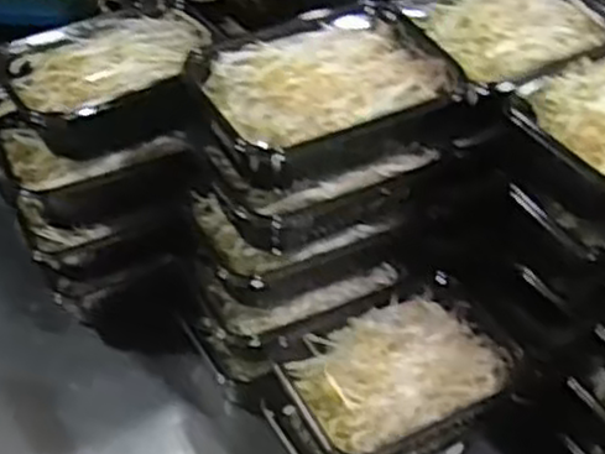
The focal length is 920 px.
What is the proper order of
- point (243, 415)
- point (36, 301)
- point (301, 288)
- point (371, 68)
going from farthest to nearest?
1. point (36, 301)
2. point (243, 415)
3. point (301, 288)
4. point (371, 68)

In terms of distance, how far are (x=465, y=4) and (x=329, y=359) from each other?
0.306m

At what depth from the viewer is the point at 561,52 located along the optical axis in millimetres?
702

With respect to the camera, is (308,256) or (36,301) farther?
(36,301)

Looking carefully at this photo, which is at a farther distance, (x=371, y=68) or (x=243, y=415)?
(x=243, y=415)

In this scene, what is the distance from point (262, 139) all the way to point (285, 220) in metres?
0.063

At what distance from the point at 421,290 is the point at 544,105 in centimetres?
18.7

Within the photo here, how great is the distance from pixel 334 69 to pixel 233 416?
0.332m

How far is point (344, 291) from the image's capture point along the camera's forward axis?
768 mm

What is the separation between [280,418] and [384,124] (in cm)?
26.3

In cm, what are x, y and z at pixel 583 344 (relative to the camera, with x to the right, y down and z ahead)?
(22.9, 9.6, 75.0)

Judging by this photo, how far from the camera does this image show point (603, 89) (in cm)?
66.3

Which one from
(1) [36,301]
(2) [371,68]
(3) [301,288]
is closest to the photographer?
(2) [371,68]

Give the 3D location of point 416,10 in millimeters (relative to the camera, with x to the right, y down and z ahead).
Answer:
(92, -174, 737)

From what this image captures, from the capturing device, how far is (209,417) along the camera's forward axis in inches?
31.83

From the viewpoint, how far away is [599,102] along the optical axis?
2.148ft

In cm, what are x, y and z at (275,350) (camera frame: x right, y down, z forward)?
(-2.1, 9.7, 72.3)

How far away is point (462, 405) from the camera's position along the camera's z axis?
700 millimetres

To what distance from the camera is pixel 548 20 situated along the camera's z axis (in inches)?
28.82

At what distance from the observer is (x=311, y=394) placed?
0.697 m

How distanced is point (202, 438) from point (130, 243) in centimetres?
18.1

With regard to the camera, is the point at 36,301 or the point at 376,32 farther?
the point at 36,301

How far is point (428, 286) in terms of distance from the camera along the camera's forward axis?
0.759 m
